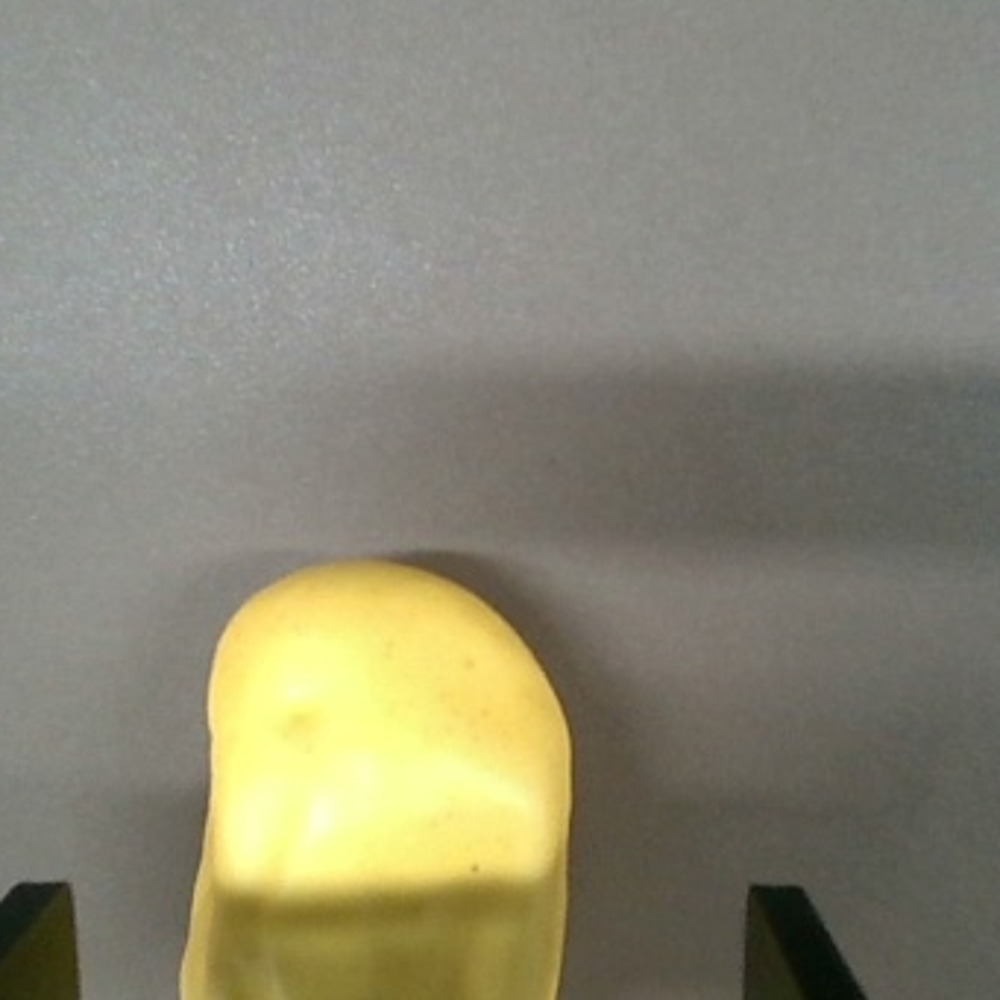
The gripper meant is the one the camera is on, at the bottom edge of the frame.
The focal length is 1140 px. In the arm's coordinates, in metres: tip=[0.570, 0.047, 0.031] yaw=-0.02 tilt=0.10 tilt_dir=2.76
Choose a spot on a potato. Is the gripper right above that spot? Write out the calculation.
Potato: pixel (382, 904)
Going straight down, the gripper lands at: (412, 961)
Gap right in the image ≈ 0.000 m
Gap up in the image ≈ 0.015 m
Image right, in the arm's axes = (cos(yaw), sin(yaw)) = (cos(-0.02), sin(-0.02)) = (1.000, -0.020)
Image up, in the arm's axes = (-sin(yaw), cos(yaw)) = (0.020, 1.000)
Move = gap right · image right + gap up · image up = 0.000 · (1.000, -0.020) + 0.015 · (0.020, 1.000) = (0.000, 0.015) m
New position = tip + move = (0.570, 0.047) + (0.000, 0.015) = (0.570, 0.062) m
Distance to move = √(0.000² + 0.015²) = 0.015 m
Lined up (within 0.02 m)? 0.015 < 0.02, so yes
